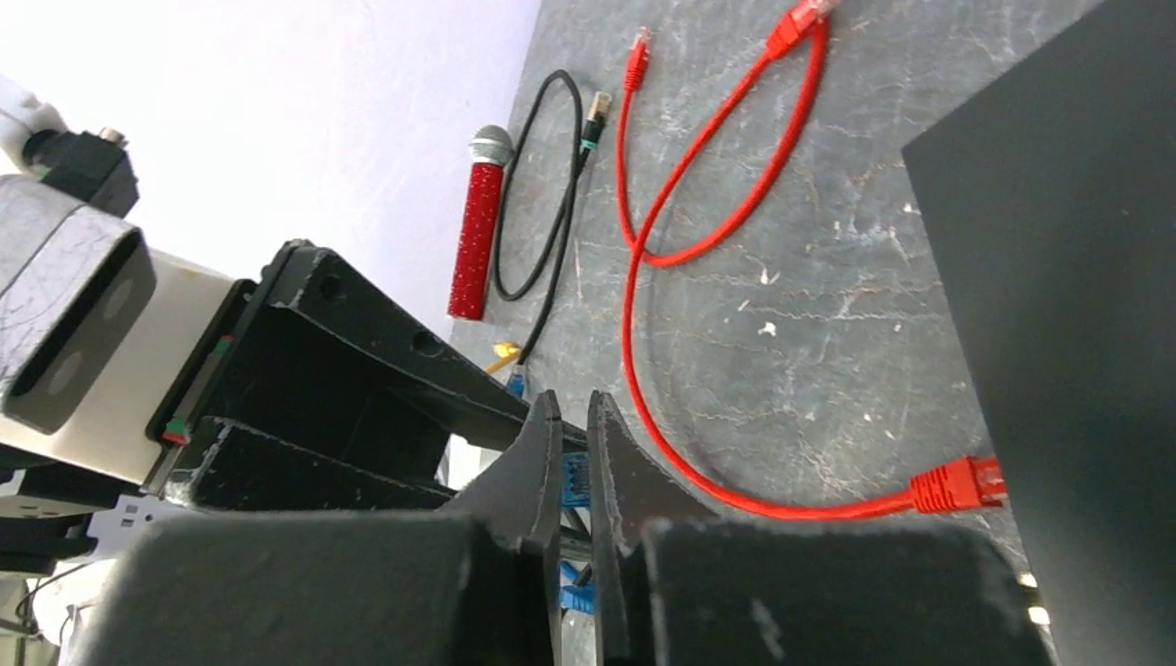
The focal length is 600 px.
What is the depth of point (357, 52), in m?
0.743
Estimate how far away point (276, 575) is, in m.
0.032
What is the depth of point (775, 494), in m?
0.243
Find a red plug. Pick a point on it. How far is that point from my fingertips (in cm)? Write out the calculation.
Where the fingertips would meet: pixel (580, 404), depth ~ 14.9 cm
Red plug: pixel (961, 486), depth ~ 16.1 cm
Ahead = object depth - fingertip depth = 16.1 - 14.9 = 1.2 cm
Right of the fingertips ~ 10.3 cm
Down from the fingertips ~ 2.4 cm
Distance = sqrt(ahead**2 + right**2 + down**2) = sqrt(1.2**2 + 10.3**2 + 2.4**2) = 10.6 cm
